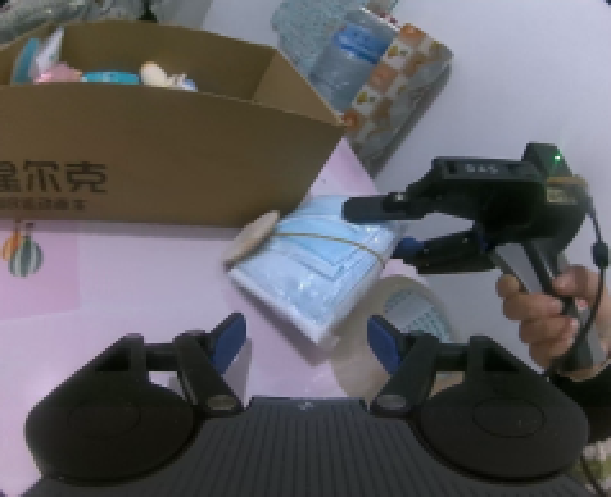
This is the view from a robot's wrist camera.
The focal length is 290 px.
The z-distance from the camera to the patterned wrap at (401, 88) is 727 mm.
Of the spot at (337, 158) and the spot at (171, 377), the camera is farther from the spot at (337, 158).
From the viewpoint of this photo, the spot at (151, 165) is 153 mm away.
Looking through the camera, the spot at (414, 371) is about 73 mm away.
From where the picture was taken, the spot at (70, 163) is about 124 mm away.
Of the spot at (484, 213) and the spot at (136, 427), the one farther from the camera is the spot at (484, 213).
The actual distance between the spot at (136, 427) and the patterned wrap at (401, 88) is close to 922 mm.
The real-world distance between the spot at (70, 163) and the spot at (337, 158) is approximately 356 mm.
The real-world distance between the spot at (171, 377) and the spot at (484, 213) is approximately 213 mm.
